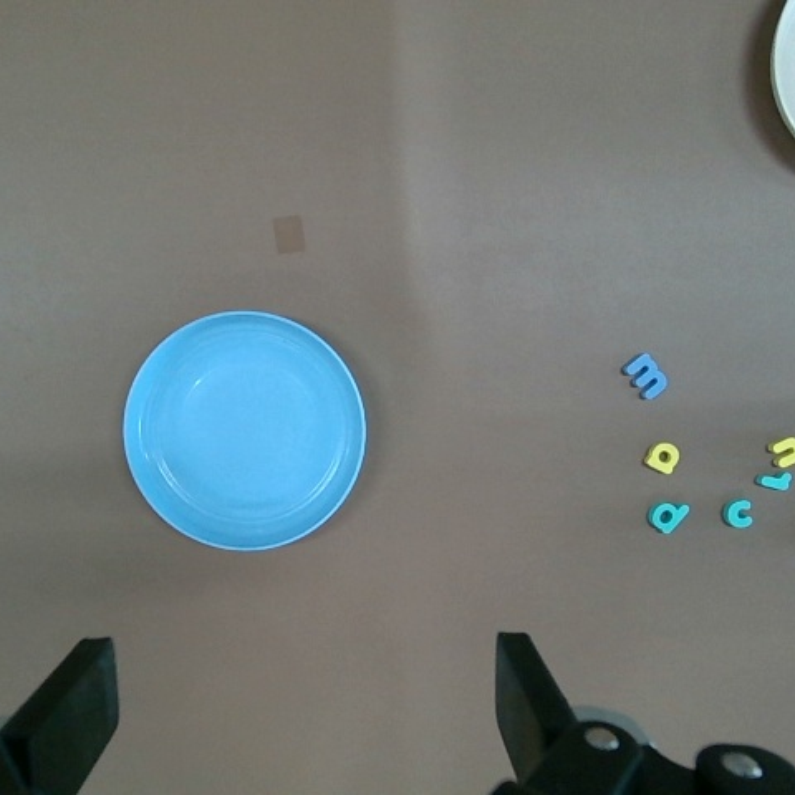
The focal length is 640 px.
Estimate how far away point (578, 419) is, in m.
0.558
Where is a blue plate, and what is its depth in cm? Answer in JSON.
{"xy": [245, 431], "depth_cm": 54.4}
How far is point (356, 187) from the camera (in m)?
0.535
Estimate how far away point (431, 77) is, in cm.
52.8
